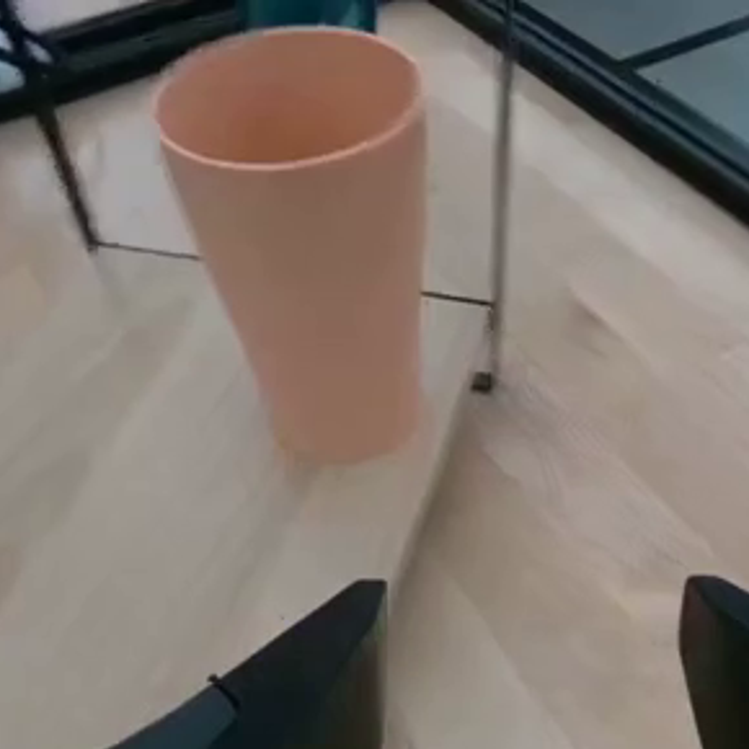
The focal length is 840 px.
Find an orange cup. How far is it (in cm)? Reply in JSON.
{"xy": [290, 112], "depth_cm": 26.3}
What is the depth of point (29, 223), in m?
0.486
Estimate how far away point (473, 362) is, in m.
0.345
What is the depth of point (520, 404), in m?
0.385
